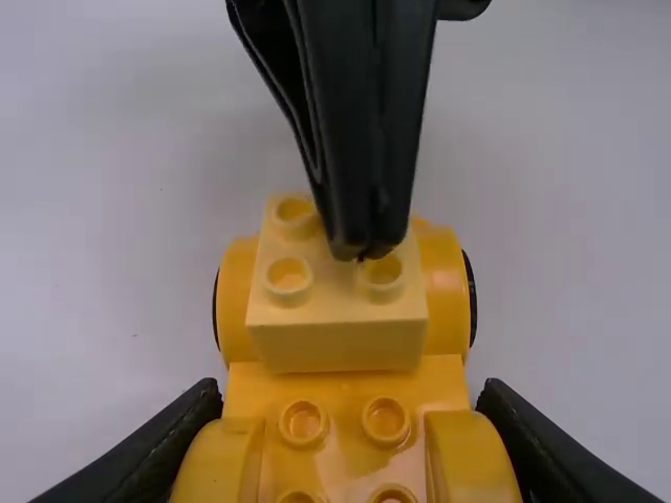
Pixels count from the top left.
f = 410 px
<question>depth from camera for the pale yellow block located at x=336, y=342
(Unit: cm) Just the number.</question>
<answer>7.8</answer>
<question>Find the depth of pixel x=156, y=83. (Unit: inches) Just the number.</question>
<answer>7.9</answer>
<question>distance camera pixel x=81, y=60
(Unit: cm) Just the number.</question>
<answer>22.0</answer>
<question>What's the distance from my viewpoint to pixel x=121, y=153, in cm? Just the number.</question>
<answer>16.8</answer>
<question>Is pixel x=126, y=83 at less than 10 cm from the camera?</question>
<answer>no</answer>
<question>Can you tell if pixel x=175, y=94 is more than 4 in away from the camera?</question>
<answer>yes</answer>
